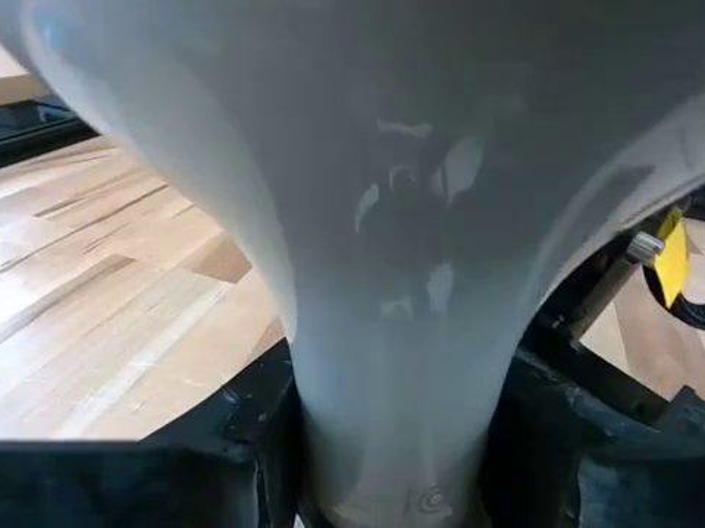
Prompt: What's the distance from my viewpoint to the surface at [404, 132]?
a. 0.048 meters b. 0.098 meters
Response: a.

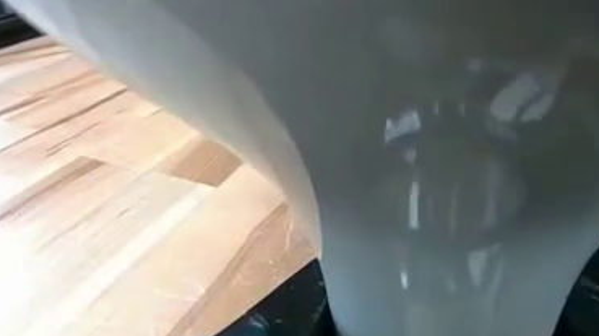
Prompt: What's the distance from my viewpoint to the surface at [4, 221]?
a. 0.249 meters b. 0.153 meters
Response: a.

